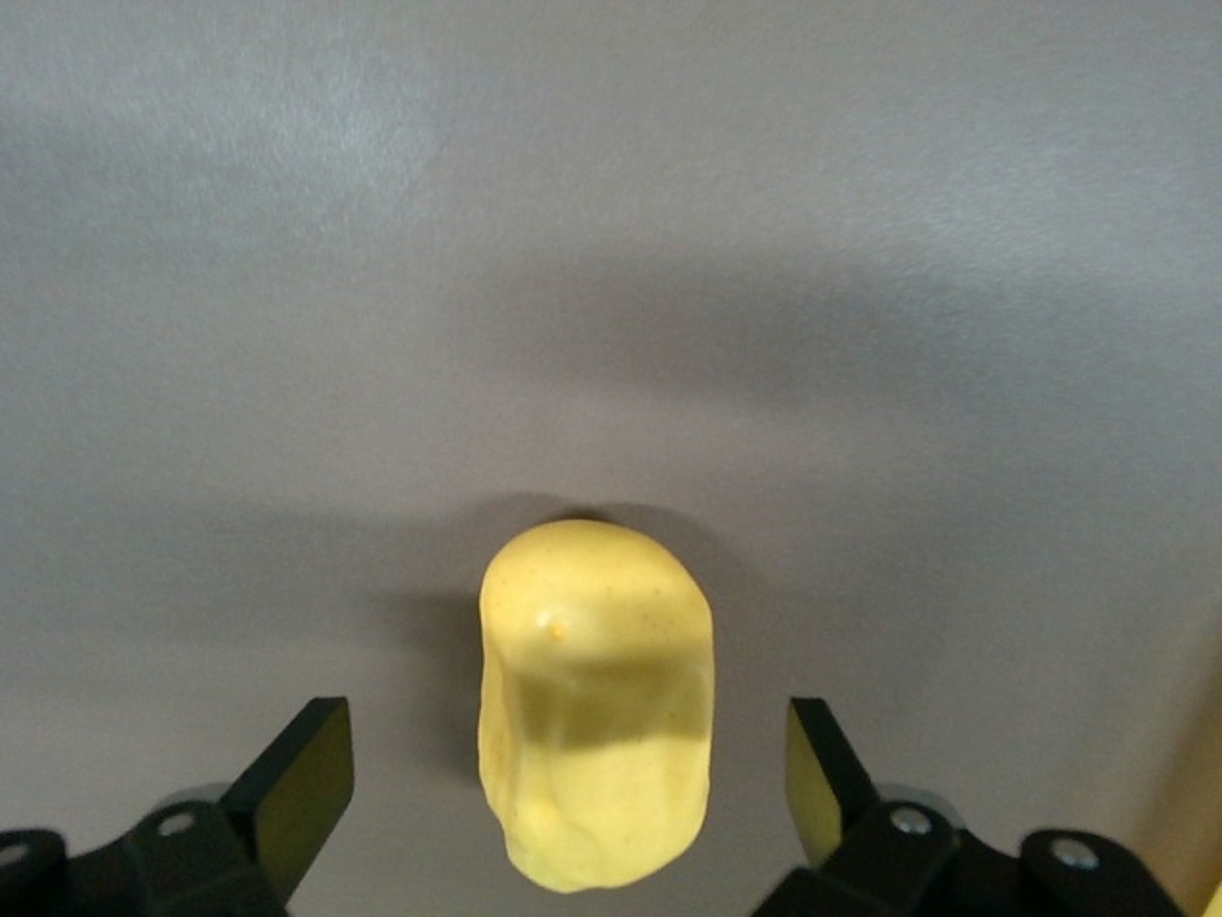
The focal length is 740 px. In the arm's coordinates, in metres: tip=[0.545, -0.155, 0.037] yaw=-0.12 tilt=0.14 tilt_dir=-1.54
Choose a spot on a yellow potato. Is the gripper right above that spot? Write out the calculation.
Yellow potato: pixel (596, 711)
Where the gripper would land: (570, 746)
Offset right in the image ≈ 0.007 m
Offset up in the image ≈ 0.021 m
Image right, in the arm's axes = (cos(yaw), sin(yaw)) = (cos(-0.12), sin(-0.12)) = (0.993, -0.120)
Image up, in the arm's axes = (-sin(yaw), cos(yaw)) = (0.120, 0.993)
Move = offset right · image right + offset up · image up = 0.007 · (0.993, -0.120) + 0.021 · (0.120, 0.993) = (0.009, 0.020) m
New position = tip + move = (0.545, -0.155) + (0.009, 0.020) = (0.554, -0.135) m
Distance to move = √(0.009² + 0.020²) = 0.022 m
Lined up (within 0.02 m)? 0.022 ≥ 0.02, so no
